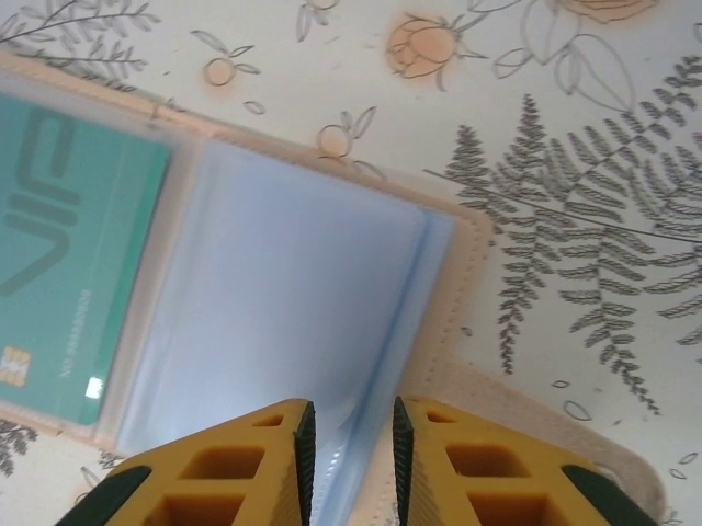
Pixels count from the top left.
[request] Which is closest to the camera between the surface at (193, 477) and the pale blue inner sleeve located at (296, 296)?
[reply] surface at (193, 477)
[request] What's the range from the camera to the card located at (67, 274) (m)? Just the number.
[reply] 0.126
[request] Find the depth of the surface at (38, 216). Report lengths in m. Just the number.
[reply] 0.126
